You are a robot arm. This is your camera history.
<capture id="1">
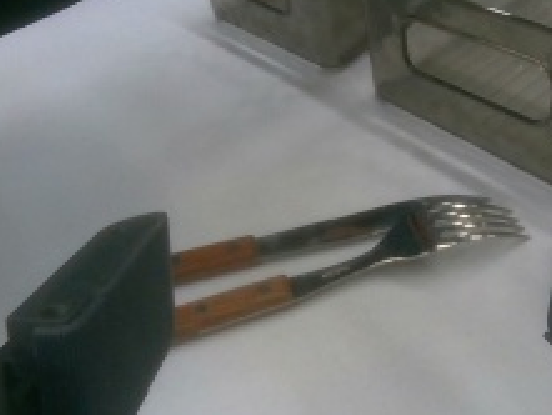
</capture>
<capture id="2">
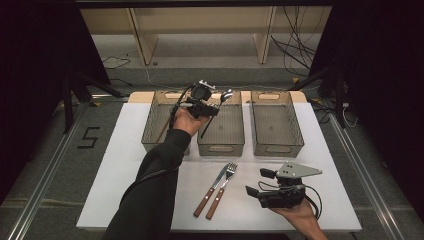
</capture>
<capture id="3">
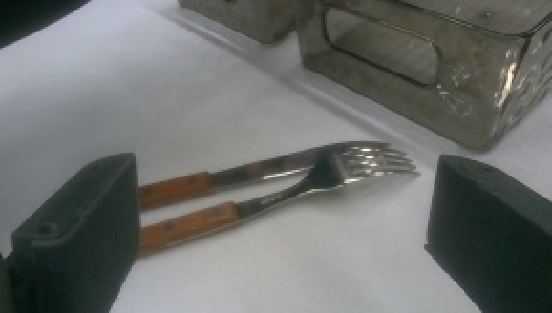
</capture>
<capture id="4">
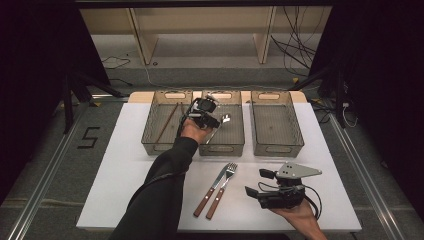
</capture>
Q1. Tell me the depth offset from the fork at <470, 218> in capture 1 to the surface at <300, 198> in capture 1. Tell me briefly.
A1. Roughly 1.8 inches farther from the camera.

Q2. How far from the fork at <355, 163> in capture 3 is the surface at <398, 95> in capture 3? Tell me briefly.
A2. Approximately 2.2 inches.

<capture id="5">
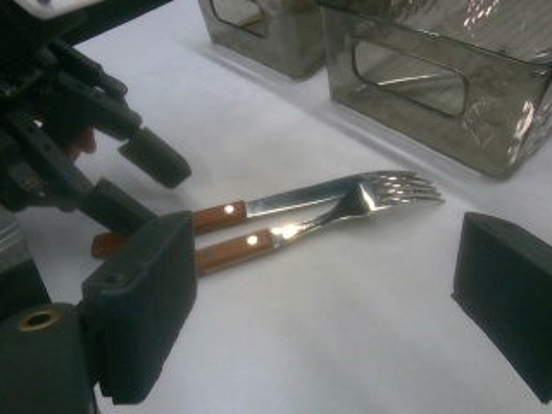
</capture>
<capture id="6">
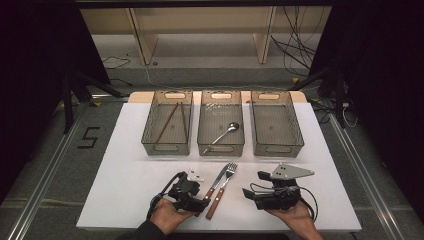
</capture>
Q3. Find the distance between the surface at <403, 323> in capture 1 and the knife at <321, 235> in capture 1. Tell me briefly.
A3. Straight line: 2.2 inches.

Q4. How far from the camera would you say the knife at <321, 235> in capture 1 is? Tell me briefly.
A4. Close to 9.7 inches.

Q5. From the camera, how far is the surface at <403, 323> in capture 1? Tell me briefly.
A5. Estimated at 8.3 inches.

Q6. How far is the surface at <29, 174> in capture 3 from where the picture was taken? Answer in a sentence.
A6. That's 11.1 inches.

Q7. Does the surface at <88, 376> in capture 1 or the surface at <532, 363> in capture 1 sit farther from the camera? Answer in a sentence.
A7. The surface at <532, 363> in capture 1 is more distant.

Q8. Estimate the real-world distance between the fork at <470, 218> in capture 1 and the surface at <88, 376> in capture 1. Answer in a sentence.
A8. It comes to 7.6 inches.

